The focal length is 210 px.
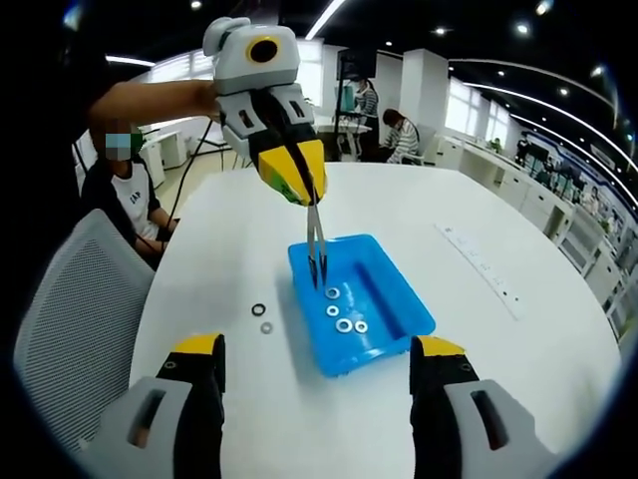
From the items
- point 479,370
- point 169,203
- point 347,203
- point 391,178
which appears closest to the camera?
point 479,370

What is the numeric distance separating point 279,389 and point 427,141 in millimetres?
2322

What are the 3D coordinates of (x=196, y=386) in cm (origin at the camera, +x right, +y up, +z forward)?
(-6.5, -7.5, 7.7)

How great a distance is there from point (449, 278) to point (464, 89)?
5921 mm

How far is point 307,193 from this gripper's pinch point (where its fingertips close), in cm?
9.8

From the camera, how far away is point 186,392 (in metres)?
0.07

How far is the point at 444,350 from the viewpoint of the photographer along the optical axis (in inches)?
4.35

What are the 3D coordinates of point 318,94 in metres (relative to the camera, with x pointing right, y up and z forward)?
(-0.049, 2.966, 3.428)

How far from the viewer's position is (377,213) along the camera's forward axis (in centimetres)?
46.5

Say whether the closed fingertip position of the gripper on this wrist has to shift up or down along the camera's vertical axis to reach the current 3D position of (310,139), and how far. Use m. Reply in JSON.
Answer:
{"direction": "up", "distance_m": 0.144}

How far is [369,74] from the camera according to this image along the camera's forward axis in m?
1.30

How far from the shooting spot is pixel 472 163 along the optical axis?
2319 mm

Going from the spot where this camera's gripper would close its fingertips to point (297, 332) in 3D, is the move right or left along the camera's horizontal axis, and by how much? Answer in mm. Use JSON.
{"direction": "left", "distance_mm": 31}

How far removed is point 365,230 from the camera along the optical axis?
0.41m

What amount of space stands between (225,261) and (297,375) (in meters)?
0.21

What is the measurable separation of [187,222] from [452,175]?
1.06 m

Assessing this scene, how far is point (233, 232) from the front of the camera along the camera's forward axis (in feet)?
1.25

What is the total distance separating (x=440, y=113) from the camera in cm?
337.7

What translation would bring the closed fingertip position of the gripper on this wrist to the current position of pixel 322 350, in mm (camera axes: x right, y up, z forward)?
(-3, -31, 41)

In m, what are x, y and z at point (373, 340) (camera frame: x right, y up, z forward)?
(0.061, -0.113, 0.221)

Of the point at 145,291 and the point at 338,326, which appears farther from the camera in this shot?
the point at 145,291

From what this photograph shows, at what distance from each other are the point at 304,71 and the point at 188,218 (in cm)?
425.0

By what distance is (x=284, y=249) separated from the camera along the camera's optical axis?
1.144 ft

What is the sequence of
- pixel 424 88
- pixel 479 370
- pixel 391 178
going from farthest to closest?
1. pixel 424 88
2. pixel 391 178
3. pixel 479 370

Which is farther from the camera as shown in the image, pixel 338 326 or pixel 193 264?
pixel 193 264

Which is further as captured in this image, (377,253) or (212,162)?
(212,162)

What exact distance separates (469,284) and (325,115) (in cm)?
428.5
